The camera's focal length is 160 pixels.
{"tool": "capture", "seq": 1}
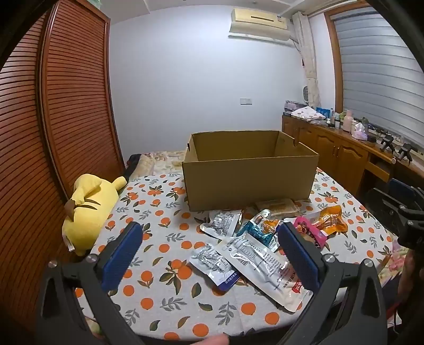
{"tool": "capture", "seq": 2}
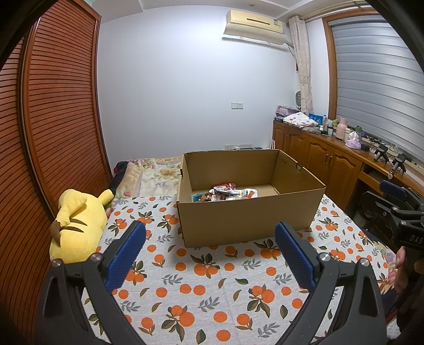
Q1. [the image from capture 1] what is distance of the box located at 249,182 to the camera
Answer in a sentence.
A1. Seen from the camera, the box located at 249,182 lies at a depth of 328 mm.

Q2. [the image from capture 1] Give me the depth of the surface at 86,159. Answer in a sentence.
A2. From where the picture was taken, the surface at 86,159 is about 749 mm away.

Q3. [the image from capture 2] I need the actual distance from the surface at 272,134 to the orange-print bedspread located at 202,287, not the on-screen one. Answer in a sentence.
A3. The Euclidean distance from the surface at 272,134 to the orange-print bedspread located at 202,287 measures 2426 mm.

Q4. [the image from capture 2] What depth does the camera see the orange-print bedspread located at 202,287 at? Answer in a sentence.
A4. Seen from the camera, the orange-print bedspread located at 202,287 lies at a depth of 233 mm.

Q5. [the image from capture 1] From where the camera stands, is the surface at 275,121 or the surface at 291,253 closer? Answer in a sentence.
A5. Of the surface at 291,253 and the surface at 275,121, the one nearer the lens is the surface at 291,253.

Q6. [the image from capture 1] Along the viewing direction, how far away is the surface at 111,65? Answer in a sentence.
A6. The depth of the surface at 111,65 is 1523 mm.

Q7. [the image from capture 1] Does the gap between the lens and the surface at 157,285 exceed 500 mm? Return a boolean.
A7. False

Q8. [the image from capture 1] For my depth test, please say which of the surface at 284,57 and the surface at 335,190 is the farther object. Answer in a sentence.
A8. Out of the surface at 284,57 and the surface at 335,190, the one further from the camera is the surface at 284,57.

